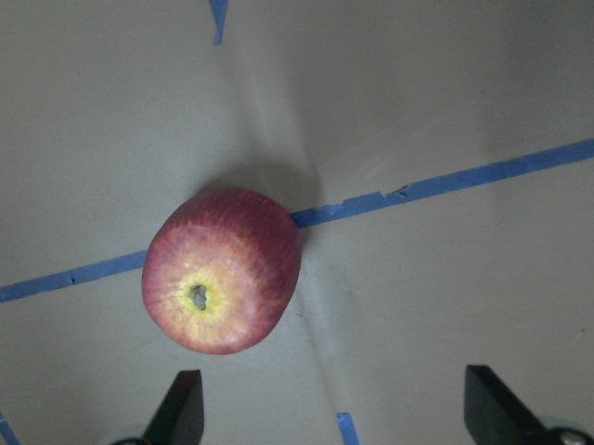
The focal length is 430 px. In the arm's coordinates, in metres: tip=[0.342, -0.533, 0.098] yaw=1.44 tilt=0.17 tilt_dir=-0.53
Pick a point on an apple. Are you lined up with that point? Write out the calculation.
Apple: at (224, 260)
Spot straight below the gripper: (331, 279)
Gap right in the picture ≈ -0.048 m
Gap up in the picture ≈ 0.032 m
Picture right, in the arm's axes = (cos(yaw), sin(yaw)) = (cos(1.44), sin(1.44)) = (0.130, 0.991)
Picture up, in the arm's axes = (-sin(yaw), cos(yaw)) = (-0.991, 0.130)
Move = gap right × picture right + gap up × picture up = -0.048 × (0.130, 0.991) + 0.032 × (-0.991, 0.130) = (-0.038, -0.043) m
New position = tip + move = (0.342, -0.533) + (-0.038, -0.043) = (0.304, -0.576) m
Distance to move = √((-0.038)² + (-0.043)²) = 0.057 m
Lined up (within 0.02 m)? 0.057 ≥ 0.02, so no
